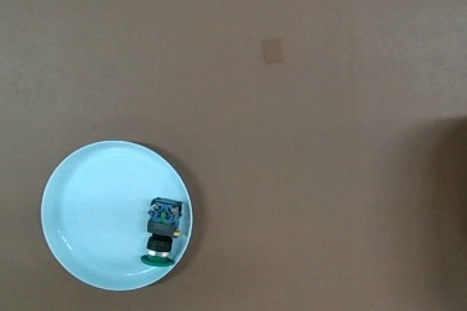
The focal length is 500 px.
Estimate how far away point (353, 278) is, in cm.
61.9
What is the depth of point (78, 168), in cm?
60.8
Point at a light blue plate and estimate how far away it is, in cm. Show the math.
Location: (97, 193)
Edges: (116, 141), (116, 289)
Span in pixels = 289 - 141 = 148 px
Actual span ≈ 18.3 cm
Depth = focal length × actual span / span in pixels = 500 × 18.3 / 148 = 61.8 cm
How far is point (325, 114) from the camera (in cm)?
59.9
